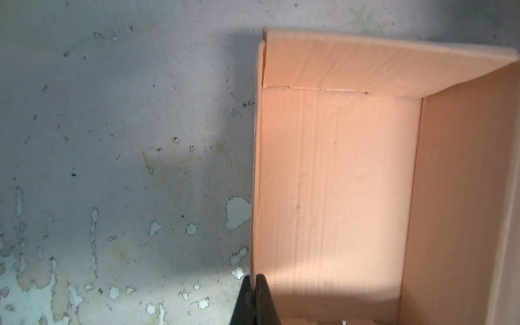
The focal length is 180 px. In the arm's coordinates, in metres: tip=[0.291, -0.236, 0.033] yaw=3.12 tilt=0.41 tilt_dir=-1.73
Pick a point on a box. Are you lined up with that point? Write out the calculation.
Box: at (385, 233)
Where the gripper would land: (248, 257)
Offset right in the image ≈ 0.091 m
Offset up in the image ≈ 0.015 m
Image right, in the arm's axes = (cos(yaw), sin(yaw)) = (cos(3.12), sin(3.12)) = (-1.000, 0.022)
Image up, in the arm's axes = (-sin(yaw), cos(yaw)) = (-0.022, -1.000)
Move = offset right · image right + offset up · image up = 0.091 · (-1.000, 0.022) + 0.015 · (-0.022, -1.000) = (-0.091, -0.013) m
Goal = tip + move = (0.291, -0.236) + (-0.091, -0.013) = (0.200, -0.249) m
Distance to move = √((-0.091)² + (-0.013)²) = 0.092 m
Lined up (within 0.02 m)? 0.092 ≥ 0.02, so no
